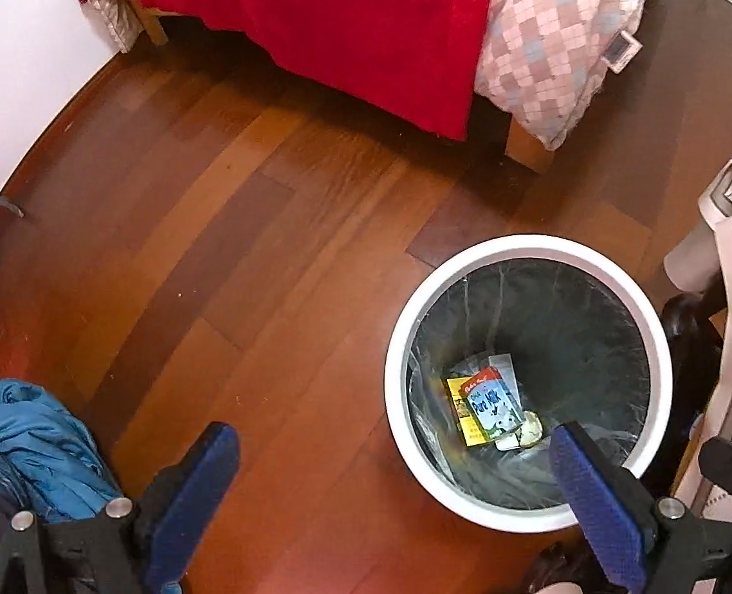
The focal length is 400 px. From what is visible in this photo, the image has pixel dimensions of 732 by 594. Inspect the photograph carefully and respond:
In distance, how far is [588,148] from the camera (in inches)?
26.35

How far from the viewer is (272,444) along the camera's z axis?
56.8 cm

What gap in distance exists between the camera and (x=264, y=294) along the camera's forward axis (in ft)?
2.166

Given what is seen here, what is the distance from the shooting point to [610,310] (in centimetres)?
31.7

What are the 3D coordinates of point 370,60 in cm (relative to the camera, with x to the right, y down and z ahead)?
(0.1, -39.7, 57.5)

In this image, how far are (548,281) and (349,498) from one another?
1.338 feet

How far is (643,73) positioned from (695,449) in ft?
3.238

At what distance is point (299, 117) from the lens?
0.802 m

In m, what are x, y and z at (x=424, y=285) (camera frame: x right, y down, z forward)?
(0.049, -0.010, 0.324)

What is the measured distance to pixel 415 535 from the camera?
0.489 meters

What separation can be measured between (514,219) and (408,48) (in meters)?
0.336

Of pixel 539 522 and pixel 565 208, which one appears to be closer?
pixel 539 522

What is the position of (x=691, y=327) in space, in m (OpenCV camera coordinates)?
(0.509, 0.043, 0.461)

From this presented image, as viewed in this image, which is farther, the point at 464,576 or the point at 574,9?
the point at 464,576

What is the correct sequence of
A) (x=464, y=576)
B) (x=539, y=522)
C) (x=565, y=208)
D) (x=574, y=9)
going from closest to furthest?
1. (x=539, y=522)
2. (x=574, y=9)
3. (x=464, y=576)
4. (x=565, y=208)

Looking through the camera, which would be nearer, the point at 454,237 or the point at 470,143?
the point at 454,237

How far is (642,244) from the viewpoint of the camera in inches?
22.97

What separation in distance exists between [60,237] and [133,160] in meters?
0.295

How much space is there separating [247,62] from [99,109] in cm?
59.9

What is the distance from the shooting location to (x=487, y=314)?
1.415 ft

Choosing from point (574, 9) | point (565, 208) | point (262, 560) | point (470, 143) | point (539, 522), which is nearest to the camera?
point (539, 522)

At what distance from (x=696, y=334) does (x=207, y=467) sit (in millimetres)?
655

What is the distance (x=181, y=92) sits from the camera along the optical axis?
3.071 ft
